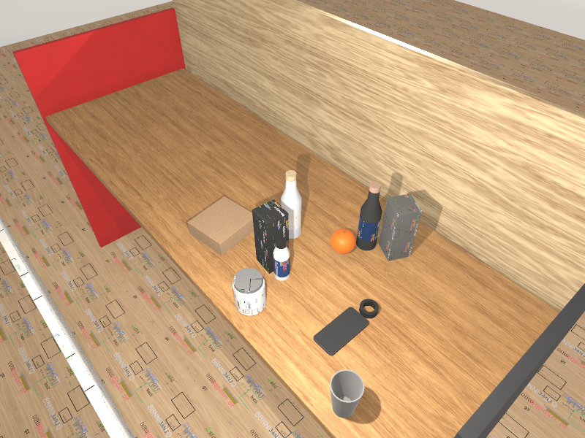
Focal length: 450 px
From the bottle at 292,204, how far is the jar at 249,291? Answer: 0.30 m.
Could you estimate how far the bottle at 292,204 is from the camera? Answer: 1.29 m.
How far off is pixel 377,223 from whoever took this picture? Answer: 1.28 m.
